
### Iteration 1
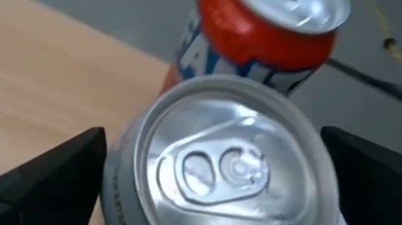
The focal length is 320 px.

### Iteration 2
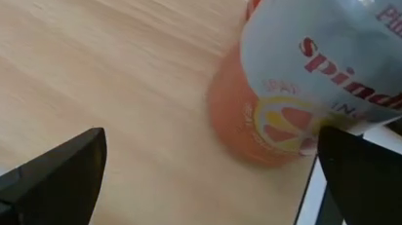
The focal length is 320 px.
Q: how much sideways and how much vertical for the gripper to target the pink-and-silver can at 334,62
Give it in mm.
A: Right: 31 mm; up: 32 mm.

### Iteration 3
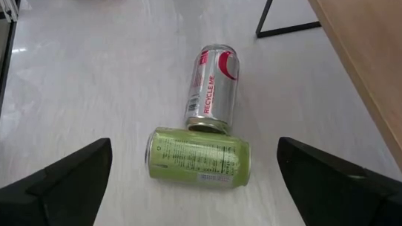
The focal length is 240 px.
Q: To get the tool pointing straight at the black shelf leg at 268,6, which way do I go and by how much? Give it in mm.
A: Right: 127 mm; up: 77 mm.
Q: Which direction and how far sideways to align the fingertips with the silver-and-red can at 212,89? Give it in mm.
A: Right: 39 mm.

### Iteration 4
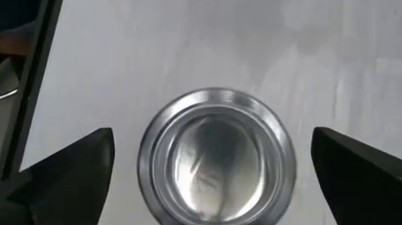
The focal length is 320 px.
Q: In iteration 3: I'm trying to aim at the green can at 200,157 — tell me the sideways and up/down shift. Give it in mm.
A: Right: 20 mm; down: 89 mm.

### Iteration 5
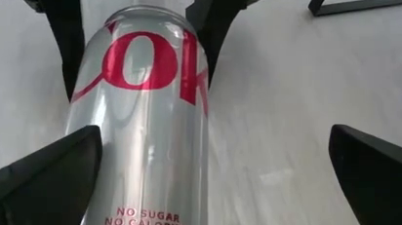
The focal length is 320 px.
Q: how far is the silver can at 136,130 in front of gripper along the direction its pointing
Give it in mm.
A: Around 5 mm.
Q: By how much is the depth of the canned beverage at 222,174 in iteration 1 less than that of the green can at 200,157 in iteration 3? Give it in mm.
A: 196 mm.
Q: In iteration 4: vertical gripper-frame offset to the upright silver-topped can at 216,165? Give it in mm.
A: Down: 12 mm.
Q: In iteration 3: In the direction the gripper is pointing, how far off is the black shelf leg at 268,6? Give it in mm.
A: Around 285 mm.
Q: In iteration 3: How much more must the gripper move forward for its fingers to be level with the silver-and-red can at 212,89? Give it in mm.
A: Around 201 mm.
